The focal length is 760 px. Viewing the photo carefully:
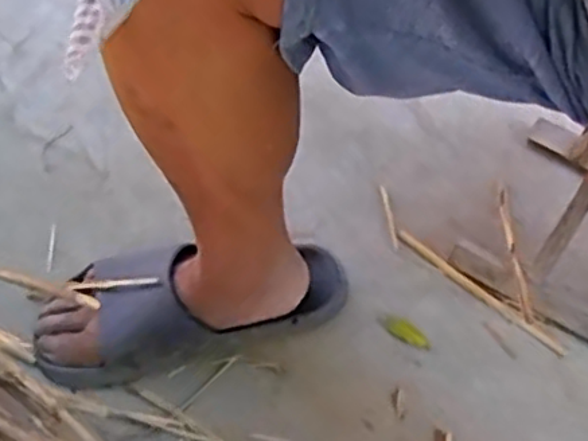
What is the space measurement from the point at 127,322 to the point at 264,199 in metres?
0.186

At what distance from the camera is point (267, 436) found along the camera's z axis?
63.8 centimetres

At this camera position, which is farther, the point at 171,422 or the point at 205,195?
the point at 171,422

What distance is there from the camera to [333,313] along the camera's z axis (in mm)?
697

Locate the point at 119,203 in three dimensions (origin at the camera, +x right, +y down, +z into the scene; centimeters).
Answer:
(-17.4, -1.7, 75.5)

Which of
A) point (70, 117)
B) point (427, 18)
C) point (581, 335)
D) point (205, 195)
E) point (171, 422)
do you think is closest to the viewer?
point (427, 18)

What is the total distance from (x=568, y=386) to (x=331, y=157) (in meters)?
0.319

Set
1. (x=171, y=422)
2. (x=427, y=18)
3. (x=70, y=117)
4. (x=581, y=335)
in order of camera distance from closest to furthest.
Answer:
1. (x=427, y=18)
2. (x=171, y=422)
3. (x=581, y=335)
4. (x=70, y=117)

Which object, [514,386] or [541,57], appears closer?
[541,57]

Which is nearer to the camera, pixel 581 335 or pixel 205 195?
pixel 205 195

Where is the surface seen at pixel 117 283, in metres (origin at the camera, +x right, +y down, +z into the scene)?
(-0.152, 0.054, 0.656)

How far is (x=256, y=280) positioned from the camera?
24.62 inches

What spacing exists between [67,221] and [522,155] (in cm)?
49.1

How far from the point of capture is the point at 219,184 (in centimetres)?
49.5

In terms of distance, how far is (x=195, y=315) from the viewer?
2.095 feet

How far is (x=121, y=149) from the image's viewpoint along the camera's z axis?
0.782 metres

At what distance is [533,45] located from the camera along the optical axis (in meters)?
0.423

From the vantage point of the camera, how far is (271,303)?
671mm

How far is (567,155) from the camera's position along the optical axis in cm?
83.5

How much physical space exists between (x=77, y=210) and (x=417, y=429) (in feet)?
1.255

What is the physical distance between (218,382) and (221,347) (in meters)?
0.031

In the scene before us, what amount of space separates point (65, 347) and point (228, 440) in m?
0.159

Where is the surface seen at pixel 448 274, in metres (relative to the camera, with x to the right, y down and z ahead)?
(0.149, 0.053, 0.738)
